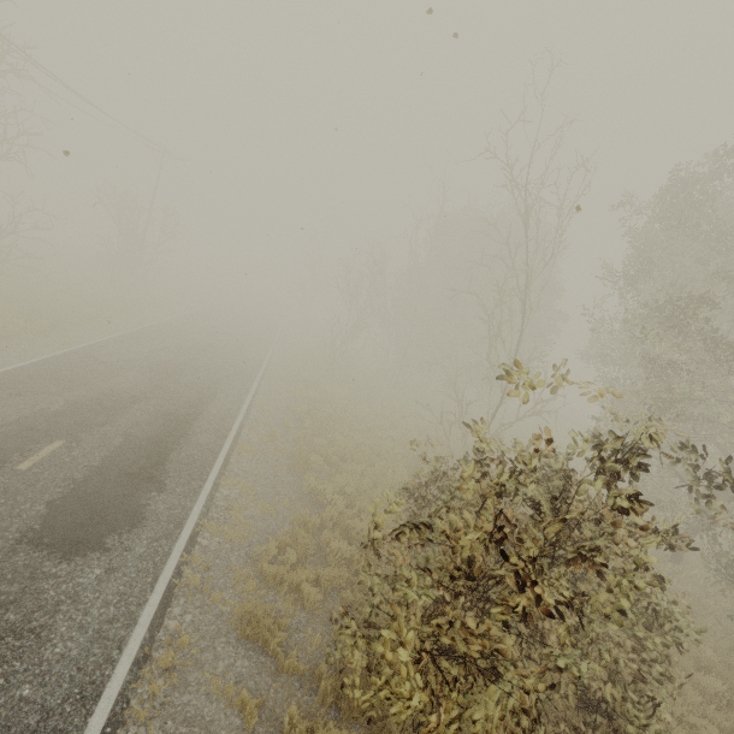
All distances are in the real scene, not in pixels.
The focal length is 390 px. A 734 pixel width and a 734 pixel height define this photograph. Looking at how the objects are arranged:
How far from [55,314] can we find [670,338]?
25.0 m

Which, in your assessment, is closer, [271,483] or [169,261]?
[271,483]

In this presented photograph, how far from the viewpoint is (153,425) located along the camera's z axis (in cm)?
1176

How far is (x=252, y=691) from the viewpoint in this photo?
5792 millimetres

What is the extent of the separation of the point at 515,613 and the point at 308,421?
13.6 meters

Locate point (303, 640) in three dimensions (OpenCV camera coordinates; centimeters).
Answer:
(-111, 482, 686)

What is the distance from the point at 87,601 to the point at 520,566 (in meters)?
6.53

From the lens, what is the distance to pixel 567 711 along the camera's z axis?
7.20 m

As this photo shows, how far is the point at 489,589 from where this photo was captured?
4.58 m

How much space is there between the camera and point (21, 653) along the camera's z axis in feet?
16.7

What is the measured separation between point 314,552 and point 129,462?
5.10 meters

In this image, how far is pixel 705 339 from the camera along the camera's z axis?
10.8 metres

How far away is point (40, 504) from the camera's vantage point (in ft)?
24.4

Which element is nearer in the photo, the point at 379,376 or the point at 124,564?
the point at 124,564

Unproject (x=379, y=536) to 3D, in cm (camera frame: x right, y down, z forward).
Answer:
(15, 198, 454)

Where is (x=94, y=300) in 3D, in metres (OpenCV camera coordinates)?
(-16.24, -3.99, 23.02)

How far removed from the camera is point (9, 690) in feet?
15.4

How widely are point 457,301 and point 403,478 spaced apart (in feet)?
64.0

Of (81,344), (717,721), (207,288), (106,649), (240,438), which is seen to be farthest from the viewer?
(207,288)

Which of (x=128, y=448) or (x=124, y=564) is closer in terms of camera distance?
(x=124, y=564)

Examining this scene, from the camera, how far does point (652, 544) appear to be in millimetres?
3473

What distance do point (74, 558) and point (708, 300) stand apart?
15908 millimetres

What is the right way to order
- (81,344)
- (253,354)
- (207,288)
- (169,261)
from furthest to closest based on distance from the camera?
(169,261)
(207,288)
(253,354)
(81,344)
